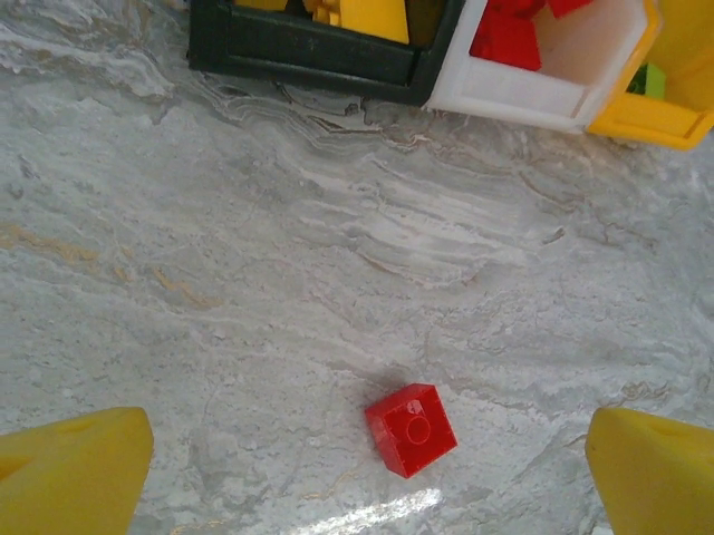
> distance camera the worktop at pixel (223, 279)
202 millimetres
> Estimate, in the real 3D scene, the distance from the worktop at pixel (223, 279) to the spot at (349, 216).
74 millimetres
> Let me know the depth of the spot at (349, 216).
235 millimetres
